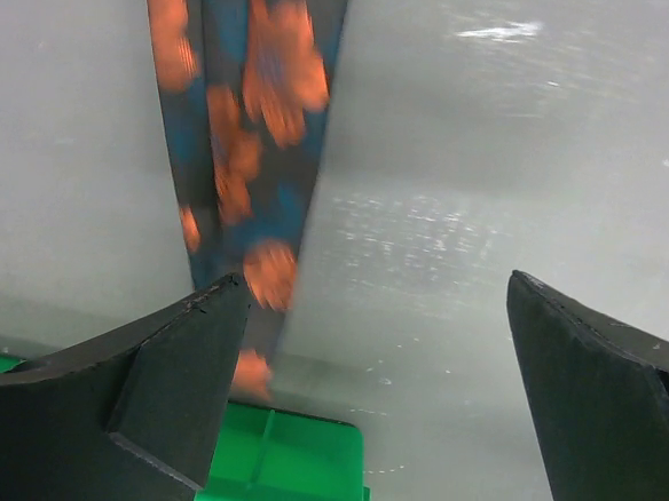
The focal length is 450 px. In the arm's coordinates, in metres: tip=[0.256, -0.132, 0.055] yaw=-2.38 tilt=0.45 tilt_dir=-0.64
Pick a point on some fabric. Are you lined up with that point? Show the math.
Fabric: pixel (245, 23)
Where the gripper would land: (384, 230)
Offset right in the image ≈ -0.046 m
Offset up in the image ≈ 0.080 m
Image right, in the arm's axes = (cos(yaw), sin(yaw)) = (cos(-2.38), sin(-2.38)) = (-0.724, -0.690)
Image up, in the arm's axes = (-sin(yaw), cos(yaw)) = (0.690, -0.724)
Move = offset right × image right + offset up × image up = -0.046 × (-0.724, -0.690) + 0.080 × (0.690, -0.724) = (0.089, -0.026) m
Target = tip + move = (0.256, -0.132) + (0.089, -0.026) = (0.345, -0.158) m
Length of the move = √(0.089² + (-0.026)²) = 0.093 m
Lined up (within 0.02 m)? 0.093 ≥ 0.02, so no
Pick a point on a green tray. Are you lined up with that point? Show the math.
Green tray: pixel (273, 455)
Where the gripper would land: (384, 230)
Offset right in the image ≈ -0.050 m
Offset up in the image ≈ -0.103 m
Image right, in the arm's axes = (cos(yaw), sin(yaw)) = (cos(-2.38), sin(-2.38)) = (-0.724, -0.690)
Image up, in the arm's axes = (-sin(yaw), cos(yaw)) = (0.690, -0.724)
Move = offset right × image right + offset up × image up = -0.050 × (-0.724, -0.690) + (-0.103) × (0.690, -0.724) = (-0.035, 0.109) m
Target = tip + move = (0.256, -0.132) + (-0.035, 0.109) = (0.221, -0.023) m
Length of the move = √((-0.035)² + 0.109²) = 0.114 m
Lined up (within 0.02 m)? 0.114 ≥ 0.02, so no
